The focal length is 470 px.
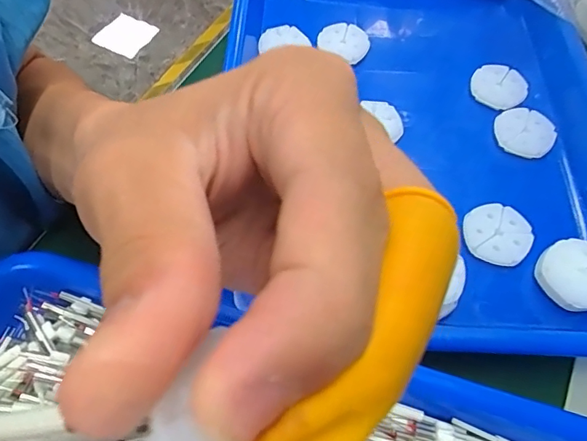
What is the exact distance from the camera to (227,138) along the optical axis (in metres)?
0.105

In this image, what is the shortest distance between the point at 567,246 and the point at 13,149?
28.6 cm

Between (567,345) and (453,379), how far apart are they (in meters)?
0.063

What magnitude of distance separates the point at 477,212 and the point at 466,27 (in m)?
0.230

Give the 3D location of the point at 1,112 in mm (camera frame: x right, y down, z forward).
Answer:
(-130, -48, 210)

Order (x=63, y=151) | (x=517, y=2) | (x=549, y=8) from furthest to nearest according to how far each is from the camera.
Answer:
(x=517, y=2)
(x=549, y=8)
(x=63, y=151)

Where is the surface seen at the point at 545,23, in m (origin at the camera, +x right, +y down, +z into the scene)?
(0.183, -0.143, 0.343)

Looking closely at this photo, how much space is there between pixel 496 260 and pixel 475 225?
2.3cm

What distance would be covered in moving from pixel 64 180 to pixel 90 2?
149.5 cm

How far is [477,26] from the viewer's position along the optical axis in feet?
1.381

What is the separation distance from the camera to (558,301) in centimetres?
25.1

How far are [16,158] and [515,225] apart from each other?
26.8 centimetres

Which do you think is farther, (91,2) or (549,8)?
(91,2)

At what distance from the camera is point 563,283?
0.818 ft

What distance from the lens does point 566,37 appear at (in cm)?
32.6

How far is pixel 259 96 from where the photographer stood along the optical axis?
103mm

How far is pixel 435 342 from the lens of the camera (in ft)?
0.743

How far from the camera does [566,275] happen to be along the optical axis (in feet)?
0.821

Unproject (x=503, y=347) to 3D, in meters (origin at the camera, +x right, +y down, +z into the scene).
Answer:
(0.099, 0.060, 0.224)

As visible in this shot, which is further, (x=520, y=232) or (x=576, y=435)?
(x=520, y=232)

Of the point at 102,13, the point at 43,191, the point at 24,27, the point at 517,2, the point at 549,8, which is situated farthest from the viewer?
the point at 102,13

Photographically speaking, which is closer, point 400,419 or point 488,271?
point 400,419

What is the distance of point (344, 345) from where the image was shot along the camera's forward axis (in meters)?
0.061
